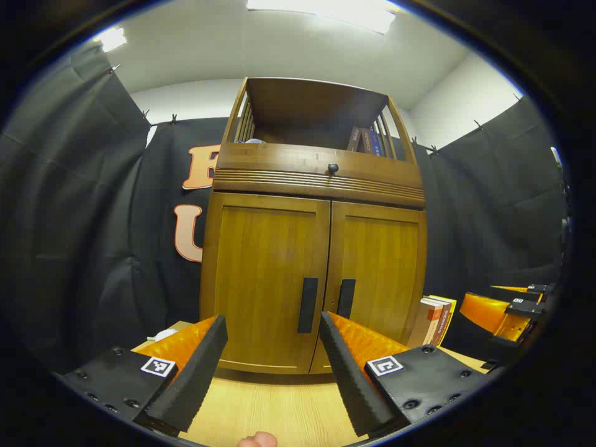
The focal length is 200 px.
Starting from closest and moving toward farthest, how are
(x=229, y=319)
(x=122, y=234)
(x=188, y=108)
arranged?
(x=229, y=319), (x=122, y=234), (x=188, y=108)

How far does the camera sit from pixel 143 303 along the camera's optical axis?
29.38 inches

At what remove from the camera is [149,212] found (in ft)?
2.918

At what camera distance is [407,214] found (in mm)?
478

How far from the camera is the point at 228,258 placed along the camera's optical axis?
16.51 inches

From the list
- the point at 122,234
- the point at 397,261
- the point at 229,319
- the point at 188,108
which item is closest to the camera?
the point at 229,319

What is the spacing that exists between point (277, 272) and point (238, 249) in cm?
10.5

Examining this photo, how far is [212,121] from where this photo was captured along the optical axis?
104.6 cm

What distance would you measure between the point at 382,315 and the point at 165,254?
3.435ft

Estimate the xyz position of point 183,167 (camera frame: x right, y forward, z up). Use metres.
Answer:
(-0.638, 0.949, 0.370)

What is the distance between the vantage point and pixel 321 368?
0.405 meters

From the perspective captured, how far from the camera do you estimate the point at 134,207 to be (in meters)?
0.810

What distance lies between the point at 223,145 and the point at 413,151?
22.91 inches

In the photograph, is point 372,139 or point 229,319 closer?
point 229,319

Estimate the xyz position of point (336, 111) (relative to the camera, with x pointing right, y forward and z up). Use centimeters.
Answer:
(19.8, 77.9, 58.8)

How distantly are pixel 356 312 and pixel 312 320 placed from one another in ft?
0.412

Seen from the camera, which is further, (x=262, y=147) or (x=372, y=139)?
(x=372, y=139)

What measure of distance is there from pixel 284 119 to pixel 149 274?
3.873 feet

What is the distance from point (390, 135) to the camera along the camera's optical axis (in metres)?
0.661

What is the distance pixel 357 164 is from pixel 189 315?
1.113m

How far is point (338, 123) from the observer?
2.824ft

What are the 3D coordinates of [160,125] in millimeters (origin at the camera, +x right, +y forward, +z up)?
(-935, 987, 801)
